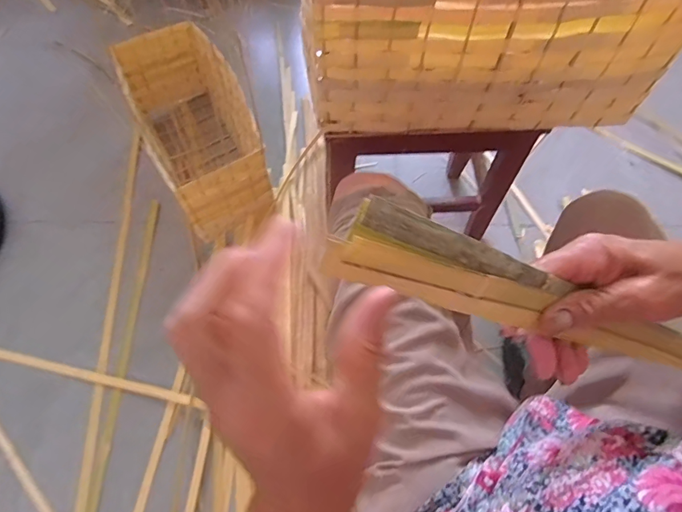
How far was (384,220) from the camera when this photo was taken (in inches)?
8.46

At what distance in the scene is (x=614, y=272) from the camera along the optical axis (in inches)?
11.16

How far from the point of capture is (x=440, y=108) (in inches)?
21.79

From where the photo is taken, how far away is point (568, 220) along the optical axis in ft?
1.768

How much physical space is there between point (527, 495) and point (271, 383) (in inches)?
8.84

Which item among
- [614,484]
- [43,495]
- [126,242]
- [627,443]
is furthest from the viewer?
[126,242]

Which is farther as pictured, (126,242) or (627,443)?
(126,242)

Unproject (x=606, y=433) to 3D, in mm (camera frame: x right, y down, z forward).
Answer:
(204, 136, 325)

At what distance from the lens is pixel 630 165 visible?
102.8 centimetres

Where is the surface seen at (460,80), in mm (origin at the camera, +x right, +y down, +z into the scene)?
(141, -207, 509)

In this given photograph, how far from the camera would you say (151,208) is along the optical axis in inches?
38.47

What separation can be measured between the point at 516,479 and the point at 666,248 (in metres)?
0.190

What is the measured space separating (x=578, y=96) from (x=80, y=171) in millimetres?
1106

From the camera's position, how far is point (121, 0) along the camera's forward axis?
132.9 cm

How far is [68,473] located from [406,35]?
921 mm

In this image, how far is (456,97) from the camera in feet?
1.747

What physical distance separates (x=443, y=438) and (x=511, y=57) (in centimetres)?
40.7

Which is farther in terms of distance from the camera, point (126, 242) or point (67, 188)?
point (67, 188)

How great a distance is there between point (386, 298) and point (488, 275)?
9.1cm

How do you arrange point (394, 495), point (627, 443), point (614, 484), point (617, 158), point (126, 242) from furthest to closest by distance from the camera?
point (617, 158), point (126, 242), point (394, 495), point (627, 443), point (614, 484)

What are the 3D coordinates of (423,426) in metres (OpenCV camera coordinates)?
(0.068, 0.141, 0.345)

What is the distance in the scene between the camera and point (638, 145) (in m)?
1.064
